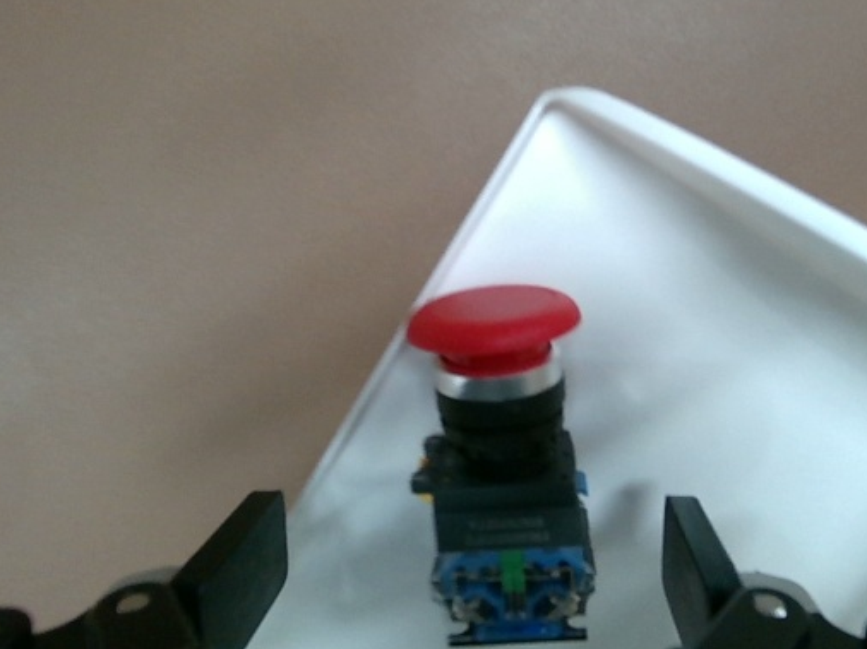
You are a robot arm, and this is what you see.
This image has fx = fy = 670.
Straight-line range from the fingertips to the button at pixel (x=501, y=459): 24 mm.
